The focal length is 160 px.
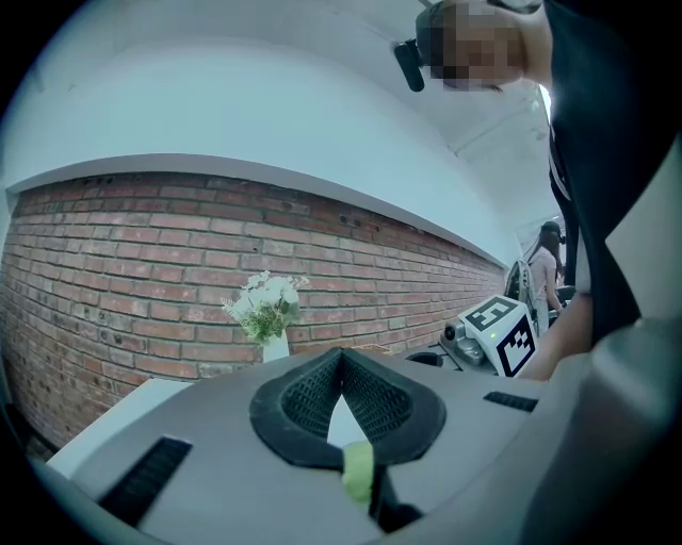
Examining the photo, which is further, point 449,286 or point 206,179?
point 449,286

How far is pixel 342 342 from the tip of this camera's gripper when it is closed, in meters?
0.523

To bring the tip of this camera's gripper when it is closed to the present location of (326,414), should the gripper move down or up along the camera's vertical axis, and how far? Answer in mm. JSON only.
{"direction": "down", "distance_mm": 40}

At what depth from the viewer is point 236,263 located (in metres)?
0.468

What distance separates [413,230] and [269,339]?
95.2cm

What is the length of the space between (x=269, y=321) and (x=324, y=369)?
0.963 ft

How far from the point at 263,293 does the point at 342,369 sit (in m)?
0.303

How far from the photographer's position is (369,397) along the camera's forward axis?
7.5 centimetres

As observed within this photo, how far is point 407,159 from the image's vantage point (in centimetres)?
85.9

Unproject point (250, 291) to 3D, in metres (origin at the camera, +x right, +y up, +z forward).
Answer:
(-0.216, -0.050, 0.351)

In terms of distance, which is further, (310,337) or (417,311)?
(417,311)

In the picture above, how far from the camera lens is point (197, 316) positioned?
38.2 centimetres

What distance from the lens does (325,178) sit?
52.1 centimetres

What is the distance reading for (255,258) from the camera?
501 millimetres

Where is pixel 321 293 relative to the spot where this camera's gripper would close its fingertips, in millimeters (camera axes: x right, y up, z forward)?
(-84, -32, 476)

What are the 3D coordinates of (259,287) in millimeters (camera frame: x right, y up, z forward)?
(-201, -44, 366)

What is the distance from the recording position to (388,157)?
2.473ft

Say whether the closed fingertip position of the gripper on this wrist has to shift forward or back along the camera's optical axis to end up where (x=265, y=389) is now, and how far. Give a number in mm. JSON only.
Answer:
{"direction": "back", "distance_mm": 51}

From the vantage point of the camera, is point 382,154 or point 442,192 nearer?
point 382,154

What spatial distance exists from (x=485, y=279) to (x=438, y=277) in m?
1.153

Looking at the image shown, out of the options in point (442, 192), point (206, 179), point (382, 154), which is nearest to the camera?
point (206, 179)

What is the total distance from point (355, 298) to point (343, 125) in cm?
85.0

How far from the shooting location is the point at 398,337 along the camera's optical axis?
0.713 meters

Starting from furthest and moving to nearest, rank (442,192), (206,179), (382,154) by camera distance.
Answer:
1. (442,192)
2. (382,154)
3. (206,179)

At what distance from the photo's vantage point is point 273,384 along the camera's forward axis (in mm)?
62

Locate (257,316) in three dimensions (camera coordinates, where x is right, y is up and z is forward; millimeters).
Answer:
(-184, -102, 319)

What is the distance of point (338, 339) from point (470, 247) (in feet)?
4.448
